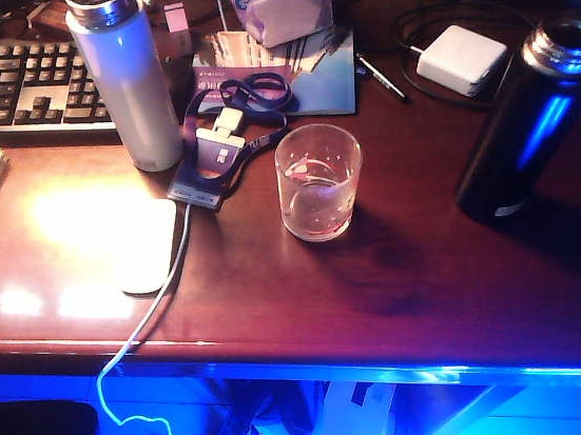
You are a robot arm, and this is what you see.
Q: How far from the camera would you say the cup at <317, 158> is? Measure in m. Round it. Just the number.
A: 0.47
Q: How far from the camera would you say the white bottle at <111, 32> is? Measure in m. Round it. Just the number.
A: 0.41
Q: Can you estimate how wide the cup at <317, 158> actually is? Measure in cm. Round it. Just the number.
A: 7
